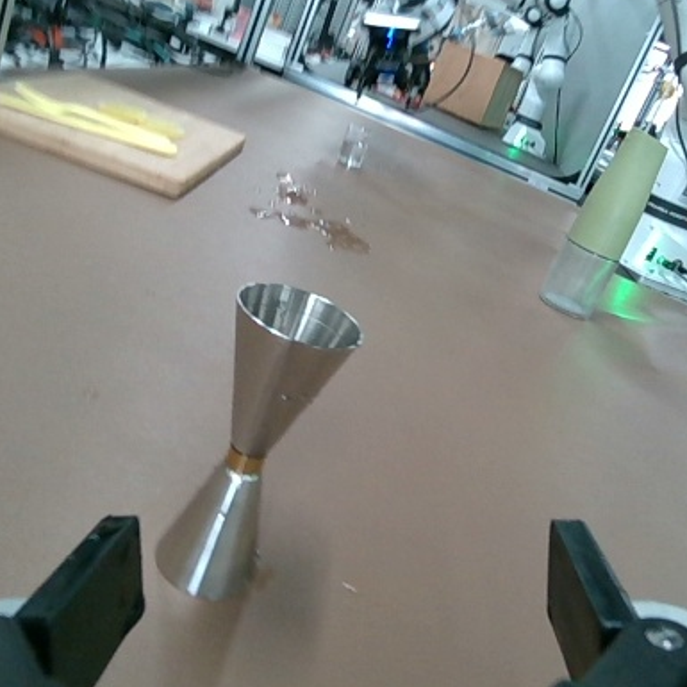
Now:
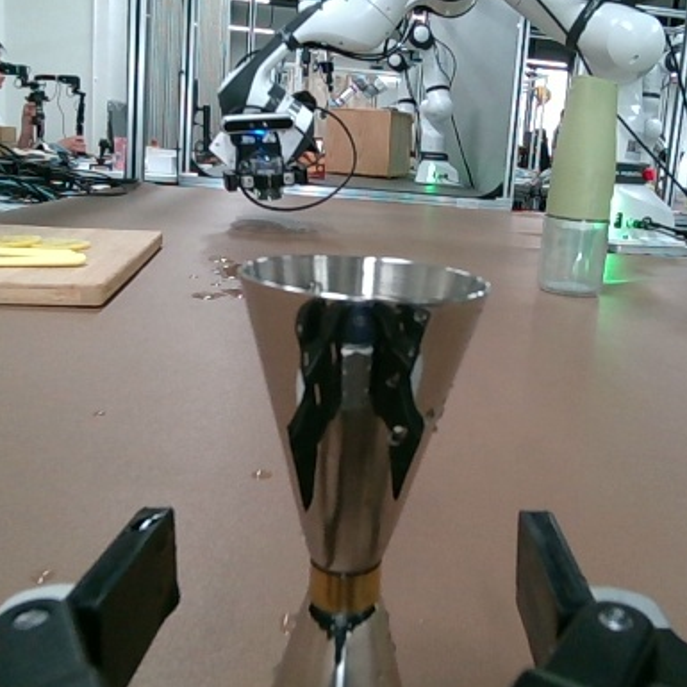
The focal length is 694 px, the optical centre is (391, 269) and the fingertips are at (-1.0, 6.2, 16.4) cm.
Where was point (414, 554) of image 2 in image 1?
[312, 461]
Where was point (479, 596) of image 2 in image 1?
[344, 505]
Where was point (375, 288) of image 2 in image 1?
[303, 329]
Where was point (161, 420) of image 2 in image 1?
[190, 312]
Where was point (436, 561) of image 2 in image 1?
[326, 472]
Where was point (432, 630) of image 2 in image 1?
[301, 509]
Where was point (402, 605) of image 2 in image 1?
[286, 486]
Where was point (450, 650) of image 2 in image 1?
[306, 523]
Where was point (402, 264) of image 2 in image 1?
[327, 311]
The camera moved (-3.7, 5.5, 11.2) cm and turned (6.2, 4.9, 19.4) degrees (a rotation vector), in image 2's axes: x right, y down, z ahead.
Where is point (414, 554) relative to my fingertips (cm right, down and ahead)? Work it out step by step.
Same point in image 1: (312, 461)
Lens distortion: small
With the camera's turn undone = (312, 461) rotated by (-6.2, -4.9, -19.4) degrees = (333, 572)
Shift in x = 333 - 414 = -81 px
Pixels from centre = 333 - 391 = -58 px
Depth = (focal length × move right - pixels from centre × move ahead) / shift = (694 × (-3.7) - (-58) × 11.2) / (-81) = (-2567.8 - (-649.6)) / (-81) = -1918.2 / (-81) = 23.7 cm
Right of the camera = (x - centre x) × depth / focal length = (414 - 391) × 23.7 / 694 = 0.8 cm
Down from the camera = (y - centre y) × depth / focal length = (554 - 269) × 23.7 / 694 = 9.7 cm
Offset = (right, down, depth) - fingertips = (0.8, 9.7, 23.7) - (-1.0, 6.2, 16.4) = (1.8, 3.5, 7.3) cm
Is that point where the fingertips would close? no
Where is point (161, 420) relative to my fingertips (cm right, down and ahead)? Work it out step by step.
Same point in image 1: (190, 312)
Lens distortion: small
With the camera's turn undone = (190, 312) rotated by (-6.2, -4.9, -19.4) degrees = (161, 467)
Shift in y = 467 - 420 = 47 px
Pixels from centre = 467 - 269 = 198 px
Depth = (focal length × move down - pixels from centre × move ahead) / shift = (694 × 5.5 - 198 × 11.2) / 47 = (3817 - 2217.6) / 47 = 1599.4 / 47 = 34.0 cm
Right of the camera = (x - centre x) × depth / focal length = (161 - 391) × 34.0 / 694 = -11.3 cm
Down from the camera = (y - centre y) × depth / focal length = (420 - 269) × 34.0 / 694 = 7.4 cm
Offset = (right, down, depth) - fingertips = (-11.3, 7.4, 34.0) - (-1.0, 6.2, 16.4) = (-10.3, 1.2, 17.6) cm
Is that point where the fingertips would close? no
